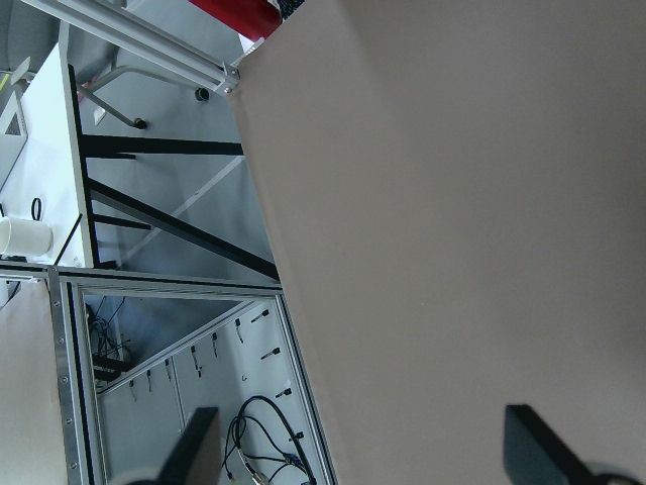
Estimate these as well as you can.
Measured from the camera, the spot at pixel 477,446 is 43.5 cm away.
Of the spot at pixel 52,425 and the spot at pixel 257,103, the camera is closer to the spot at pixel 257,103.
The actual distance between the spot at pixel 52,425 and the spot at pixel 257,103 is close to 73.3 cm.
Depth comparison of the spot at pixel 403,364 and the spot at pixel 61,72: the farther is the spot at pixel 61,72.
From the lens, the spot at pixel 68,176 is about 118.1 cm away.
